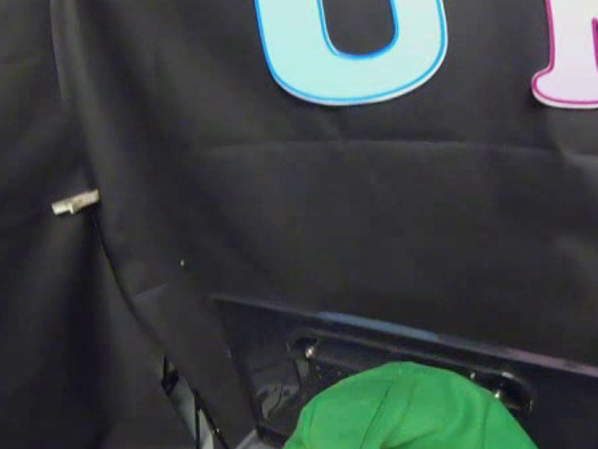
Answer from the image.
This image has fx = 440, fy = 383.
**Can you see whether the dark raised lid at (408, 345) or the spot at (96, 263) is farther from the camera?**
spot at (96, 263)

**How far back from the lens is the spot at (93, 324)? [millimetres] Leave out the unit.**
914

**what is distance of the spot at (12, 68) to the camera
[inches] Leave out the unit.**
27.8

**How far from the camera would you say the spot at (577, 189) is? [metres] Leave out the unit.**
0.496

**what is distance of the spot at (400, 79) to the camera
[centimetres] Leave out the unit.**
55.7

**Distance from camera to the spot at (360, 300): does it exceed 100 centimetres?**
no

